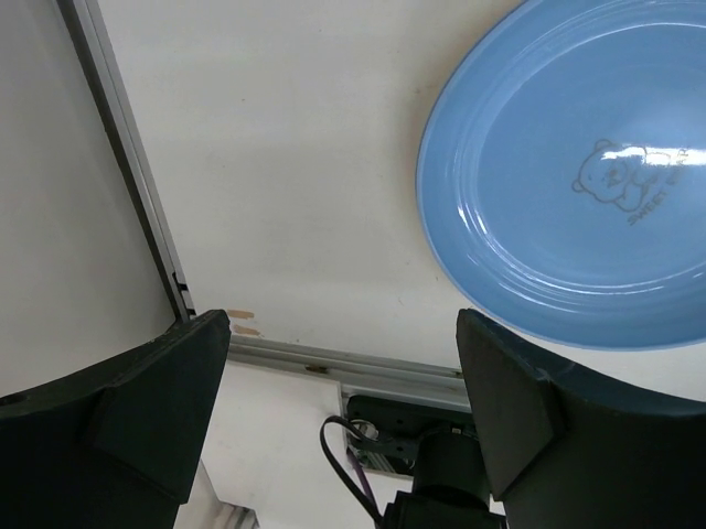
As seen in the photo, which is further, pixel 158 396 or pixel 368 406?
pixel 368 406

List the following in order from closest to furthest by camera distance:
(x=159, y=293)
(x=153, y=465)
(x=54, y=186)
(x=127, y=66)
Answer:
(x=153, y=465) → (x=127, y=66) → (x=54, y=186) → (x=159, y=293)

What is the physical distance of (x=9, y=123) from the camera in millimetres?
299

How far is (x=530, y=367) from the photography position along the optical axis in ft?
0.30

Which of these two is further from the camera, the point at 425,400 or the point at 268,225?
the point at 425,400

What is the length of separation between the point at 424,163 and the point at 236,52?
133mm

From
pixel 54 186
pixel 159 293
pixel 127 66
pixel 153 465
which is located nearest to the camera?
pixel 153 465

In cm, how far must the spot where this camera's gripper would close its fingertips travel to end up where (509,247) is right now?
14.9

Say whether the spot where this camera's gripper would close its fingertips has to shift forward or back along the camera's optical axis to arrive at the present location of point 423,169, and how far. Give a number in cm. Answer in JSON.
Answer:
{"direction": "forward", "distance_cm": 7.7}

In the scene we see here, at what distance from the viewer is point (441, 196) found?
24.2 centimetres

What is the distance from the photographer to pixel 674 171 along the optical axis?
8.53 inches

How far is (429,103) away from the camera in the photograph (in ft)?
0.79

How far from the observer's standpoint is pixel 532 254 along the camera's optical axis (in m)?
0.26

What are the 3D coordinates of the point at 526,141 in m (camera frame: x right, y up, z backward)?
(0.090, 0.068, -0.226)

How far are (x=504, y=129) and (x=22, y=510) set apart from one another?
233 millimetres

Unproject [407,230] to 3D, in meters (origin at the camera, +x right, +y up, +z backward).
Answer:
(0.034, 0.027, -0.288)

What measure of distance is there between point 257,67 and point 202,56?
0.121ft

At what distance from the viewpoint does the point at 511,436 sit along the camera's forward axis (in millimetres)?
97

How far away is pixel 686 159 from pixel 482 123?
10.2cm

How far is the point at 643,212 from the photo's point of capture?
230 millimetres

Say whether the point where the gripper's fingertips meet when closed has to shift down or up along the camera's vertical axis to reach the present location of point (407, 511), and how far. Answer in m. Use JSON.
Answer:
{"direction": "down", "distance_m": 0.146}

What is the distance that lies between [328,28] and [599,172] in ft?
0.54

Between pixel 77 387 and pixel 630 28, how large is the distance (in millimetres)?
244

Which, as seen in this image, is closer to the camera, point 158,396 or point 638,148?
point 158,396

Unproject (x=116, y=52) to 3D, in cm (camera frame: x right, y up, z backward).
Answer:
(-15.5, 14.1, -27.6)

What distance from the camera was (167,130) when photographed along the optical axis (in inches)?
11.70

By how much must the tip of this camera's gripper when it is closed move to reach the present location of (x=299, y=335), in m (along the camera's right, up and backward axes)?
(-0.043, -0.039, -0.221)
